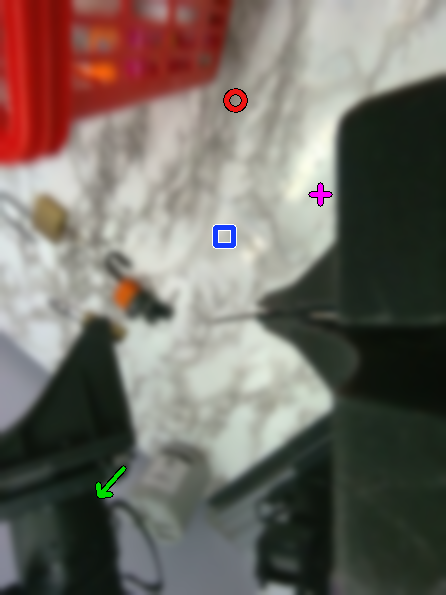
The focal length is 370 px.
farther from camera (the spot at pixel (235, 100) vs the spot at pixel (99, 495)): the spot at pixel (235, 100)
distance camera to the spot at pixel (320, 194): 34.9 cm
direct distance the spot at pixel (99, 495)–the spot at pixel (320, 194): 30.5 cm
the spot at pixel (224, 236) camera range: 41.3 cm
